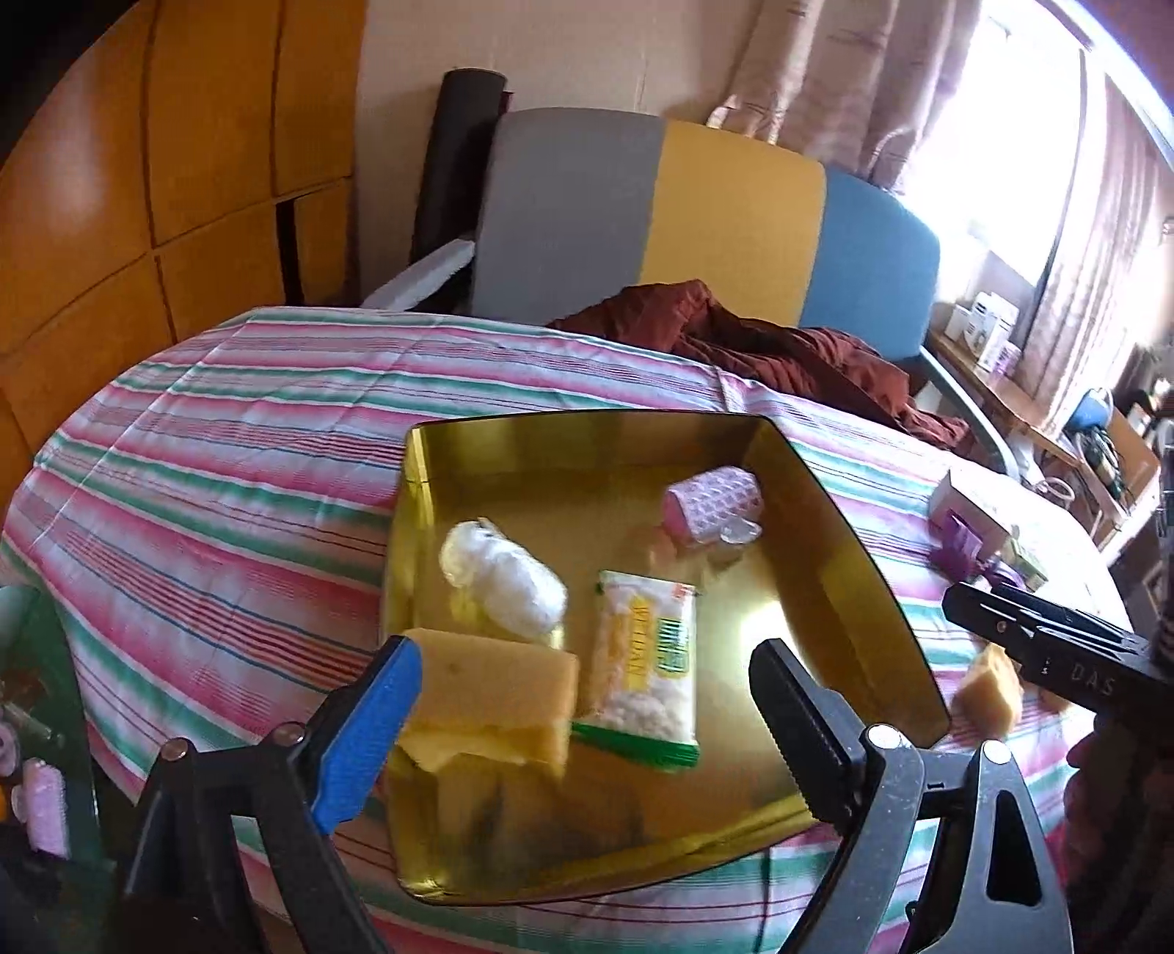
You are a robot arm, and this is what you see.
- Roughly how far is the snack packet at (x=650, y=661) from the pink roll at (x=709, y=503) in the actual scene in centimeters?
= 12.1
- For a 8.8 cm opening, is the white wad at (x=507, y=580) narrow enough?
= yes
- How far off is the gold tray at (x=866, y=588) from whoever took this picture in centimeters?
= 24.2
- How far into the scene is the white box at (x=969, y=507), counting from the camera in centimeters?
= 33.9
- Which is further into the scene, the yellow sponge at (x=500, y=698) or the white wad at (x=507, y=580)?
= white wad
